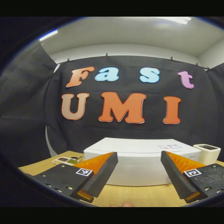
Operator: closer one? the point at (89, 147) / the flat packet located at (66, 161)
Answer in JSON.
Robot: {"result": "point at (89, 147)"}
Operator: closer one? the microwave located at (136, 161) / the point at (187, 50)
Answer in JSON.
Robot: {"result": "microwave located at (136, 161)"}
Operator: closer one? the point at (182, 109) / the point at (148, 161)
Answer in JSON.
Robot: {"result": "point at (148, 161)"}
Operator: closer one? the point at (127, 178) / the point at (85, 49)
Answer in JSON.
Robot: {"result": "point at (127, 178)"}
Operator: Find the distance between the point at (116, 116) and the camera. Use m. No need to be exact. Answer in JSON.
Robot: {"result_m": 0.81}
